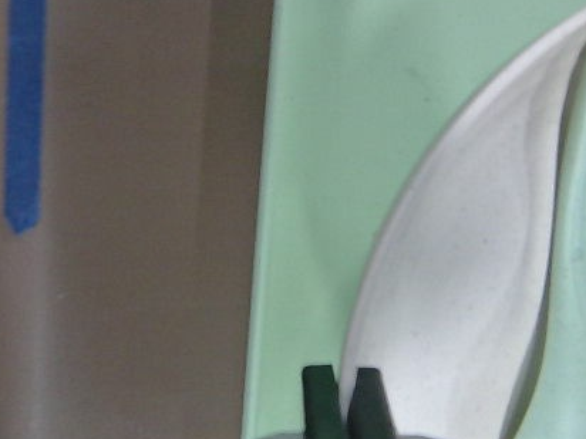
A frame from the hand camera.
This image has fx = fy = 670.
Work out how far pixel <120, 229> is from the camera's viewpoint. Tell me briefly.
Roughly 22.3 cm.
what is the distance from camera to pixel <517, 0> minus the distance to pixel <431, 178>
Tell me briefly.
Looks like 8.2 cm.
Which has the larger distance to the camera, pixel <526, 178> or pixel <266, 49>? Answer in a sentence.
My answer is pixel <266, 49>.
